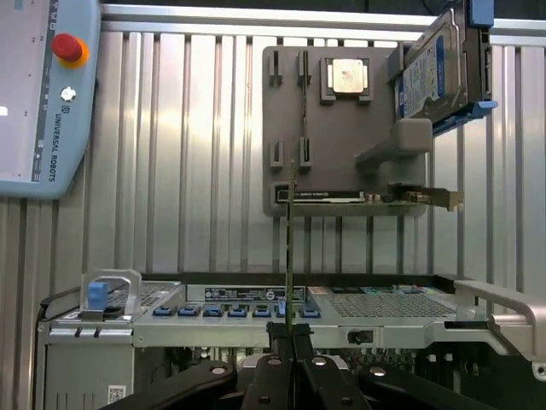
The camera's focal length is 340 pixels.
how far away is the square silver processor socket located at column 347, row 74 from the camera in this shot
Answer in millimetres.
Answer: 415
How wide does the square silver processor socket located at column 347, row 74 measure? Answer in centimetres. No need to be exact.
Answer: 5
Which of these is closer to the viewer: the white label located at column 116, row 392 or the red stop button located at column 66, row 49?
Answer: white label
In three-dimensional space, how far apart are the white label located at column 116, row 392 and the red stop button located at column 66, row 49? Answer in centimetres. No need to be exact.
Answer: 36
